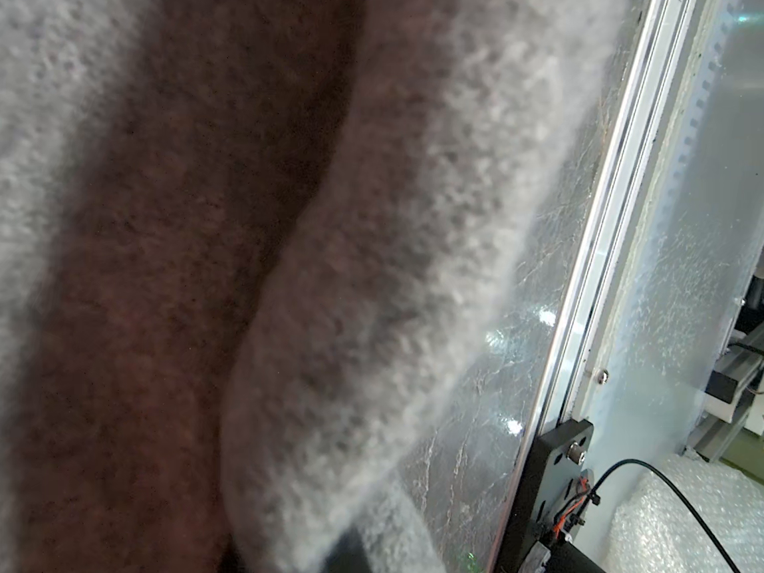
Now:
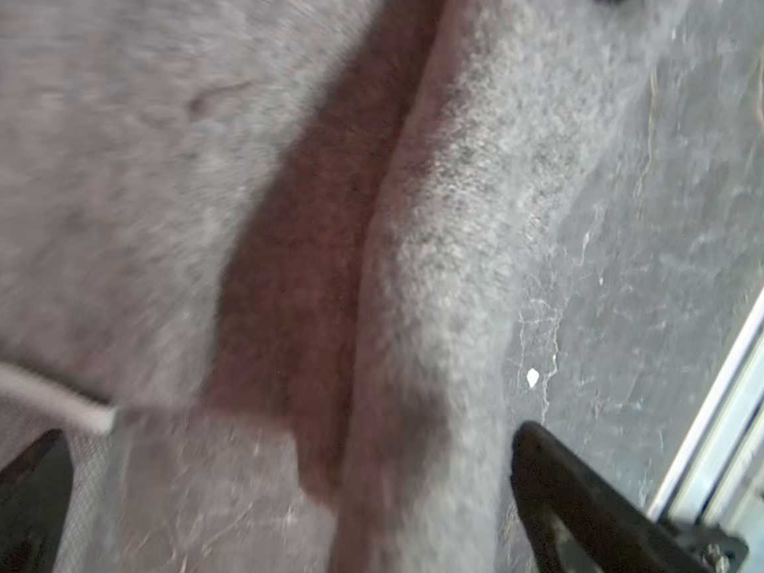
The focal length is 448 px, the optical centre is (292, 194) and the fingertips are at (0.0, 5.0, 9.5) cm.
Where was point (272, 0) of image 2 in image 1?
out of view
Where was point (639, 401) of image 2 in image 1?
[512, 358]
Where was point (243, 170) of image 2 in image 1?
out of view
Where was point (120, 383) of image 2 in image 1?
out of view
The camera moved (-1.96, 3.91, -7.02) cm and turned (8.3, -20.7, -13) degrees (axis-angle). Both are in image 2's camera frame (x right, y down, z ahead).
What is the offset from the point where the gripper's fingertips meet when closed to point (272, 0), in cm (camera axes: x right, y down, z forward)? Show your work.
Same point in image 1: out of view, so can't triangulate
Depth ~ 14.8 cm
Right of the camera ~ -0.7 cm
Down from the camera ~ -6.0 cm
From the fingertips = (right, down, depth) - fingertips = (-0.7, -6.0, 14.8) - (0.0, 5.0, 9.5) = (-0.7, -11.0, 5.3) cm
Would the fingertips close on that exact spot? no
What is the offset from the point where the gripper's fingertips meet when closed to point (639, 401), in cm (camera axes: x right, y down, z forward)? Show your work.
Same point in image 1: (512, 358)
Lens distortion: small
Without the rotation = (512, 358) rotated by (-8.3, 20.7, 13) degrees = (728, 591)
Parallax in y = 591 - 401 = 190 px
Pixels from centre = 591 - 194 = 397 px
Depth = (focal length * move down - pixels from centre * move ahead) / parallax = (448 * 3.91 - 397 * (-7.02)) / 190 = (1751.68 - (-2786.94)) / 190 = 4538.62 / 190 = 23.9 cm
Right of the camera ~ 18.6 cm
Down from the camera ~ 10.4 cm
From the fingertips = (right, down, depth) - fingertips = (18.6, 10.4, 23.9) - (0.0, 5.0, 9.5) = (18.6, 5.4, 14.4) cm
Would the fingertips close on that exact spot? no
